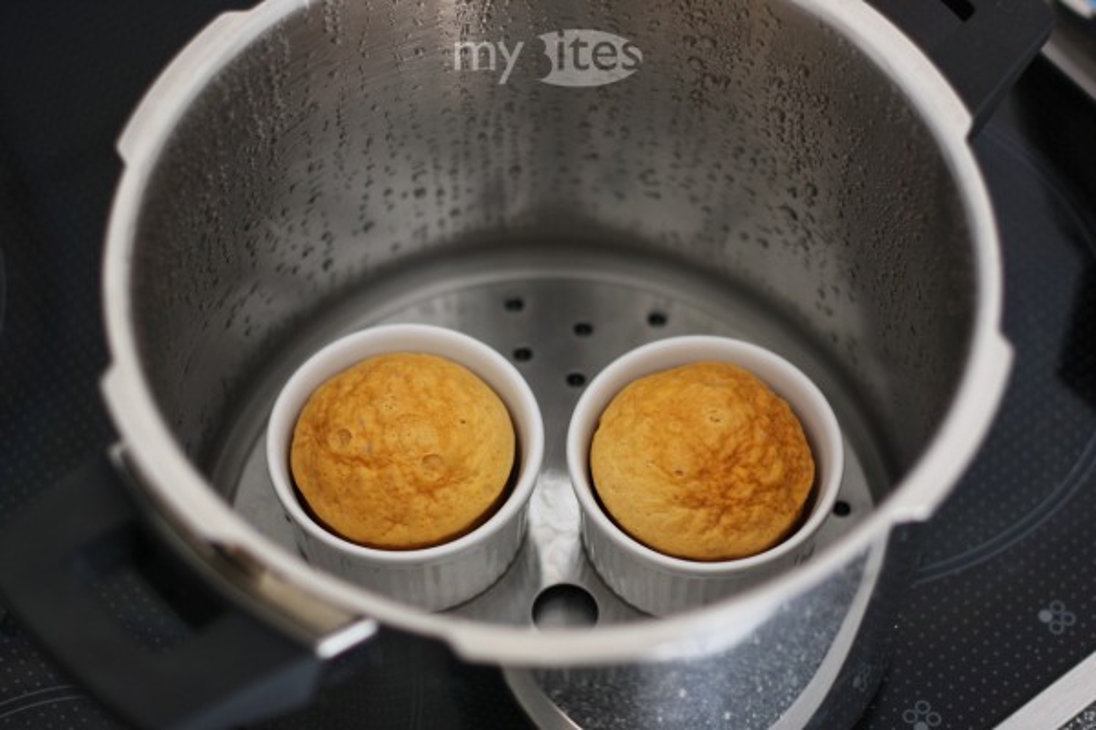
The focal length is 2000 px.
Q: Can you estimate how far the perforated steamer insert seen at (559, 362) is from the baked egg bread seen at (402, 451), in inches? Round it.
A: 4 inches.
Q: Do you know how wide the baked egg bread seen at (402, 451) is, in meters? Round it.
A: 0.07 meters.
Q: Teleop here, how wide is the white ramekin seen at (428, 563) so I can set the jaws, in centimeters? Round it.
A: 9 centimeters.
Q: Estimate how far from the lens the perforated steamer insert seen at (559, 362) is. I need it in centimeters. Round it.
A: 68 centimeters.
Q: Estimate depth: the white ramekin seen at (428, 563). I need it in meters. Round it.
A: 0.59 meters.
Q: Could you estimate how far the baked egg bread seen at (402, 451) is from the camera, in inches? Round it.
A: 23 inches.
